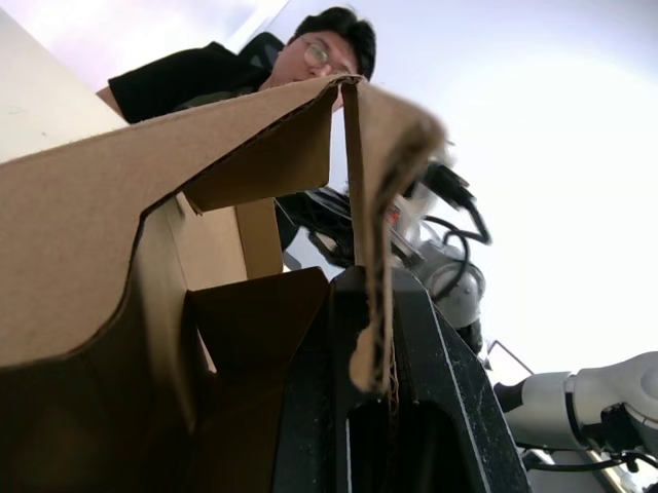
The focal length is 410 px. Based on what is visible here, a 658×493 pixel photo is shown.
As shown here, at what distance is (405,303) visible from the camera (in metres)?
0.074

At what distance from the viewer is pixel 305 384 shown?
0.208 feet

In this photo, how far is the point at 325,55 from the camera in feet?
2.952

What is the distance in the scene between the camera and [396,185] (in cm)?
6.6

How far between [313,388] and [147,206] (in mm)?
36

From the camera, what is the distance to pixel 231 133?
0.059m

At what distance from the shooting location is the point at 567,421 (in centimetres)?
33.4

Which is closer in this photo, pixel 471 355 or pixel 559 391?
pixel 471 355

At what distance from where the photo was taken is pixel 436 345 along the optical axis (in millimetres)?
66

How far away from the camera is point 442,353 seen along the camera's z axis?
65mm

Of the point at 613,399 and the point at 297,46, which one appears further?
the point at 297,46

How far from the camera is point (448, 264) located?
337 millimetres

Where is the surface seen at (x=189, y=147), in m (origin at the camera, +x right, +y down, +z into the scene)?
(-0.020, -0.014, 0.058)

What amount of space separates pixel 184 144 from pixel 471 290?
32.8cm

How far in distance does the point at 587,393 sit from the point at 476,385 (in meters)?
0.343

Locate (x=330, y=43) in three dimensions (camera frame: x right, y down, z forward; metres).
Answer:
(0.001, -0.453, 0.901)

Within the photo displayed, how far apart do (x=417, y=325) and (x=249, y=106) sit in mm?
45

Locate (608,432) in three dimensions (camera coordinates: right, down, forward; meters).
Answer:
(0.219, 0.148, 0.315)

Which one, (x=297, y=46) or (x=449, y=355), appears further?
(x=297, y=46)

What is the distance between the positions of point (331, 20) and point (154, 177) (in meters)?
0.985

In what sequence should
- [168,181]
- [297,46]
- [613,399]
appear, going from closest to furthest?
[168,181], [613,399], [297,46]

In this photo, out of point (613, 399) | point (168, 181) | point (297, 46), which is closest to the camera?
point (168, 181)
